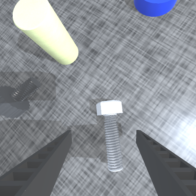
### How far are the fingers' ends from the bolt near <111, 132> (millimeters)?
About 13 mm.

